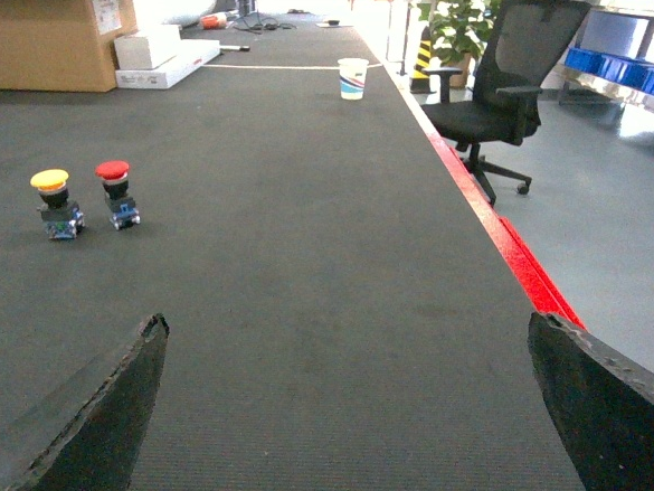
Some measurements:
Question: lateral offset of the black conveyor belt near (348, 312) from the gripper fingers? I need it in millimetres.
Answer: It comes to 28 millimetres right.

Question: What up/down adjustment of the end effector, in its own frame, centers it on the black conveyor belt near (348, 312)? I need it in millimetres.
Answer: It's 213 millimetres down.

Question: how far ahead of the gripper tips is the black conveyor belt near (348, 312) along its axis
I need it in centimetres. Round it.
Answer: 26 centimetres or so.

